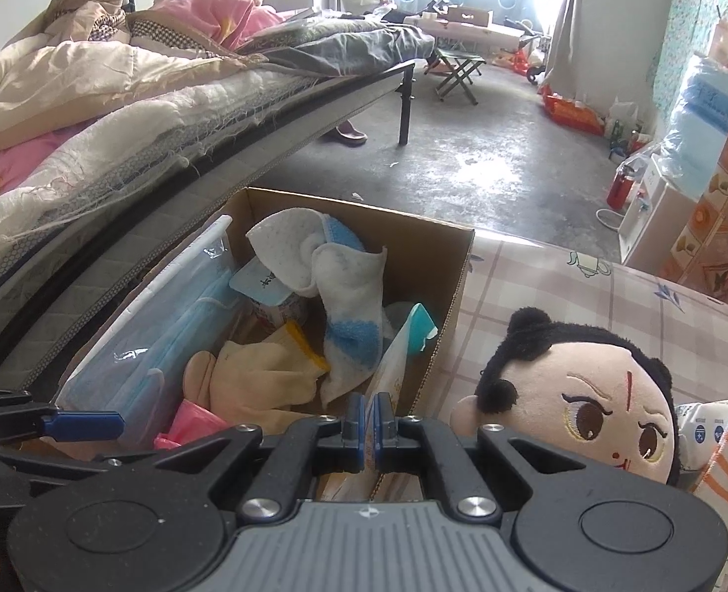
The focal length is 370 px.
<question>Find the distance between pixel (408, 231) and the camera. Report lengths in m.</question>
<answer>0.288m</answer>
<question>In terms of distance from the camera, does the checked pink tablecloth at (594, 292) exceed pixel (310, 72)?</question>
<answer>No</answer>
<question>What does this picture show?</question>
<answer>A black gripper is held over an open cardboard box of mixed items, with a plush doll beside it and a bed and concrete floor behind.</answer>
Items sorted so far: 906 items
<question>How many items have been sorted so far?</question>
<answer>906 items</answer>
<question>Let me know the depth of the plush doll at (579, 400). Report lengths in m.</question>
<answer>0.172m</answer>
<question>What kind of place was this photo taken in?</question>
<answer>A lived-in room with a bed</answer>
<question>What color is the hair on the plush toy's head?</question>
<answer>Black</answer>
<question>Quick one: depth of pixel (513, 253)? Report lengths in m.</question>
<answer>0.407m</answer>
